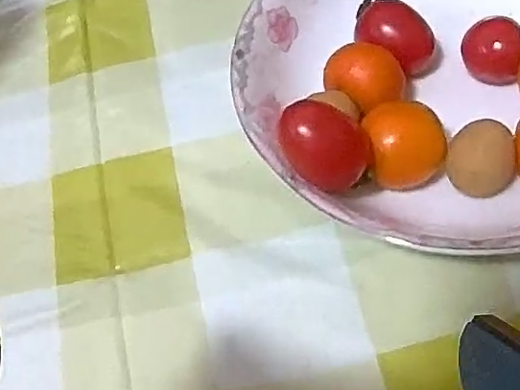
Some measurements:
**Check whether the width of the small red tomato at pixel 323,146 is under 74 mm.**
yes

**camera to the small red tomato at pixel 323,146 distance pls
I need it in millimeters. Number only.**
242

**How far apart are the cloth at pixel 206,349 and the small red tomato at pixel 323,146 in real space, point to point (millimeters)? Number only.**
84

